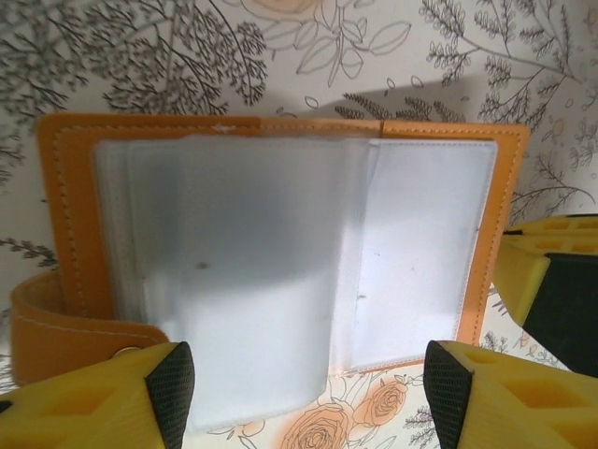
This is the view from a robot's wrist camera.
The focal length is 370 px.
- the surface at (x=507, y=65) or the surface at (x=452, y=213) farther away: surface at (x=507, y=65)
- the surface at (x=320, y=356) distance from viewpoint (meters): 0.13
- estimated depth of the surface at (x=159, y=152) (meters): 0.09
